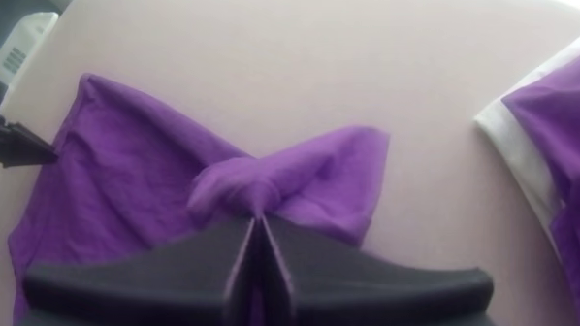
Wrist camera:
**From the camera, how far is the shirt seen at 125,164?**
362 millimetres

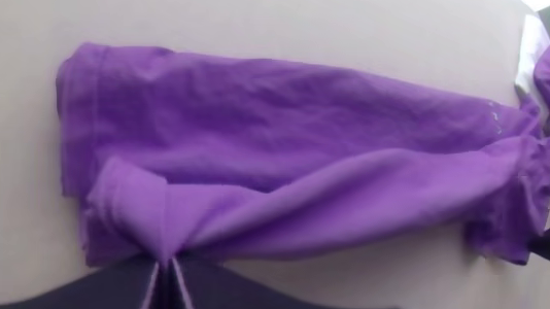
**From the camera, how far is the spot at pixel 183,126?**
217 millimetres

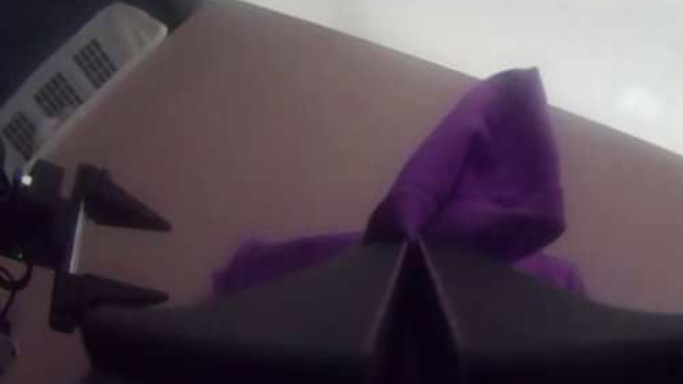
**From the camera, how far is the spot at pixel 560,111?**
451 millimetres

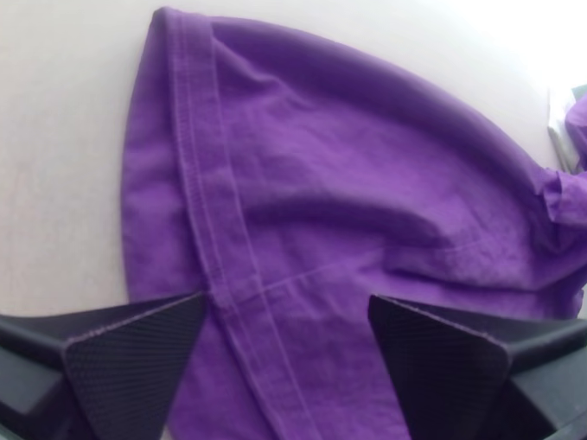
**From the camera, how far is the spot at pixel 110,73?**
111 millimetres

